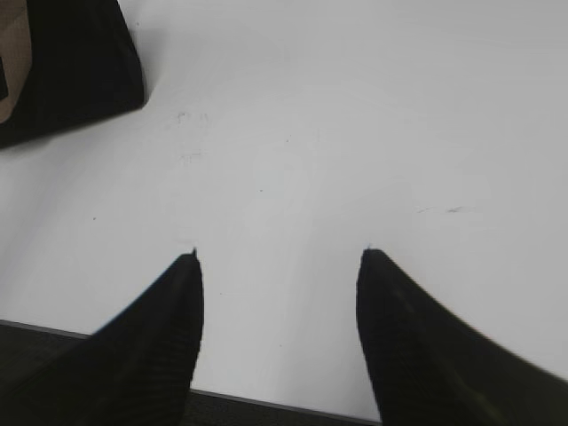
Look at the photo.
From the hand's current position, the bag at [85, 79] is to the left.
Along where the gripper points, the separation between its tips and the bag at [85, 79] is 0.341 metres.
